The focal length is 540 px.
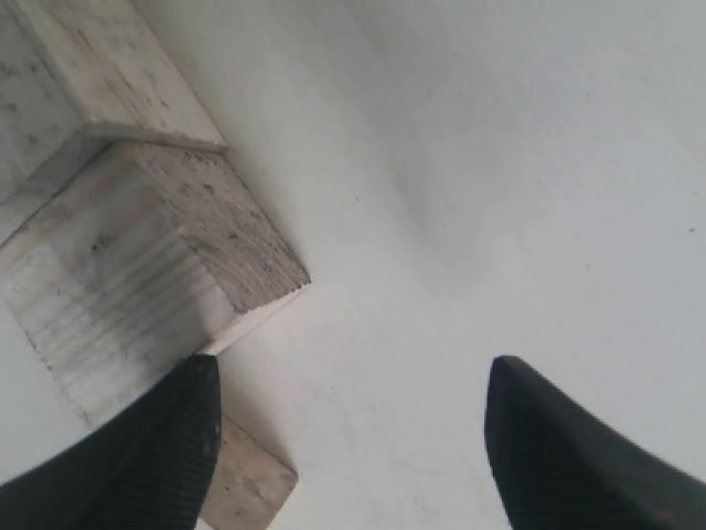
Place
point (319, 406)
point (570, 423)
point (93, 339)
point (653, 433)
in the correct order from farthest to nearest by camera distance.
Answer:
1. point (319, 406)
2. point (653, 433)
3. point (93, 339)
4. point (570, 423)

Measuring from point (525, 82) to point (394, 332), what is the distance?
78 mm

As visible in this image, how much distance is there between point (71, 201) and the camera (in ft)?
0.410

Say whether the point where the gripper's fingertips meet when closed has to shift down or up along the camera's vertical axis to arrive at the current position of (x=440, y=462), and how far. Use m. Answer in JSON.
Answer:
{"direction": "down", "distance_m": 0.032}

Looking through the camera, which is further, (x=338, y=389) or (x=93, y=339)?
(x=338, y=389)

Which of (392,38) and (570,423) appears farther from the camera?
(392,38)

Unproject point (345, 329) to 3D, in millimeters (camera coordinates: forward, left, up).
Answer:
(164, 2, -26)

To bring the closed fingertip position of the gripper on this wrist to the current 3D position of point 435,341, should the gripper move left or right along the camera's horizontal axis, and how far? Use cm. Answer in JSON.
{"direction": "right", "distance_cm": 2.5}

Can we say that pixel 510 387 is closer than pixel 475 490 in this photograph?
Yes

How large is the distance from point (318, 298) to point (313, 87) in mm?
63

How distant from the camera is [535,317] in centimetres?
15.1

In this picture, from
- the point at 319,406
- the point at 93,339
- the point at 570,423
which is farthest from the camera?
the point at 319,406

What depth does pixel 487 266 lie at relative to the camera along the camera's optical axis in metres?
0.152

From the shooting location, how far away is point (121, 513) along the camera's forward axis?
2.82 inches

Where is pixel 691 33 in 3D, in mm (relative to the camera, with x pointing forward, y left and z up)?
(136, -84, 52)

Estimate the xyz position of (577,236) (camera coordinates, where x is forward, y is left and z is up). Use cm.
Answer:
(14.6, -6.0, 0.2)

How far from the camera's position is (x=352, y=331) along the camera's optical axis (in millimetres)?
164

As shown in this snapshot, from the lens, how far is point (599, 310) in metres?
0.147

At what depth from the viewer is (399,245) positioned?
158 millimetres

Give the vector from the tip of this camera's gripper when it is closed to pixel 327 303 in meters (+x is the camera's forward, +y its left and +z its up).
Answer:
(0.045, 0.007, 0.014)

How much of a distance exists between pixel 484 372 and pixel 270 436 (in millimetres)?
70

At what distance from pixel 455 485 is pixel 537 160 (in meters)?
0.096

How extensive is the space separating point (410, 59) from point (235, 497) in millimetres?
129

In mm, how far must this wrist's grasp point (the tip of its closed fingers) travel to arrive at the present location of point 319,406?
53

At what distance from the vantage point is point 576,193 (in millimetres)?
145

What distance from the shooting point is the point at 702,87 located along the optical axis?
0.136 meters

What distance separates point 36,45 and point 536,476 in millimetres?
126
